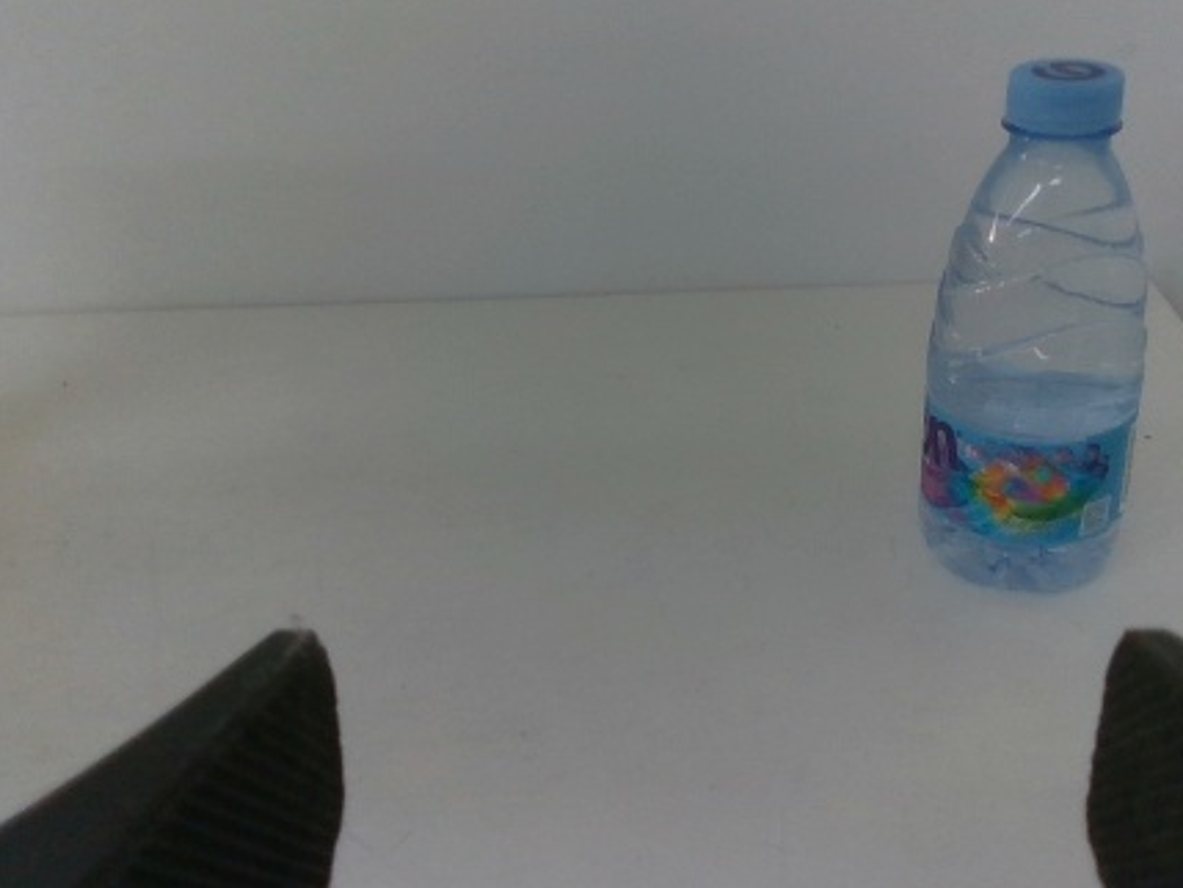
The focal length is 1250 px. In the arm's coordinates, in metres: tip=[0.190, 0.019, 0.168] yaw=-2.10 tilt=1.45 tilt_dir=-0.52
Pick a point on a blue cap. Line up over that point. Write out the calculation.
Blue cap: at (1065, 89)
Going straight down, the gripper lands: below the picture
Gap right in the picture ~ 0.101 m
Gap up in the picture ~ 0.241 m
Picture right, in the arm's axes = (cos(yaw), sin(yaw)) = (cos(-2.10), sin(-2.10)) = (-0.505, -0.863)
Picture up, in the arm's axes = (-sin(yaw), cos(yaw)) = (0.863, -0.505)
Move = gap right * picture right + gap up * picture up = 0.101 * (-0.505, -0.863) + 0.241 * (0.863, -0.505) = (0.157, -0.209) m
Target = tip + move = (0.190, 0.019) + (0.157, -0.209) = (0.347, -0.190) m
Distance to move = sqrt(0.157**2 + (-0.209)**2) = 0.261 m
Lined up before moving (within 0.02 m)? 0.261 >= 0.02, so no
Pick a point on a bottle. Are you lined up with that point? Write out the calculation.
Bottle: at (1040, 332)
Going straight down, the gripper lands: below the picture
Gap right in the picture ~ 0.104 m
Gap up in the picture ~ 0.239 m
Picture right, in the arm's axes = (cos(yaw), sin(yaw)) = (cos(-2.10), sin(-2.10)) = (-0.505, -0.863)
Picture up, in the arm's axes = (-sin(yaw), cos(yaw)) = (0.863, -0.505)
Move = gap right * picture right + gap up * picture up = 0.104 * (-0.505, -0.863) + 0.239 * (0.863, -0.505) = (0.154, -0.210) m
Target = tip + move = (0.190, 0.019) + (0.154, -0.210) = (0.344, -0.191) m
Distance to move = sqrt(0.154**2 + (-0.210)**2) = 0.260 m
Lined up (within 0.02 m)? 0.260 >= 0.02, so no
